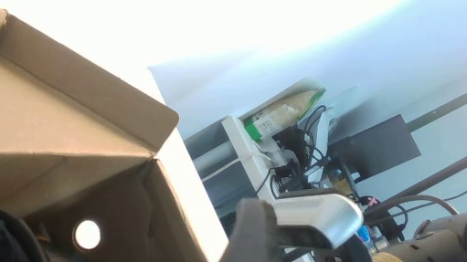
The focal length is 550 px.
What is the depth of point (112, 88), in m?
0.513
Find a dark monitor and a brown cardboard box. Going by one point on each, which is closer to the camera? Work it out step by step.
Dark monitor: pixel (370, 152), depth ≈ 210.9 cm
Brown cardboard box: pixel (35, 134), depth ≈ 35.4 cm
Comparison: 35.4 < 210.9
Answer: brown cardboard box
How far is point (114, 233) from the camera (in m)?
0.489
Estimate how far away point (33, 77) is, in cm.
53.2
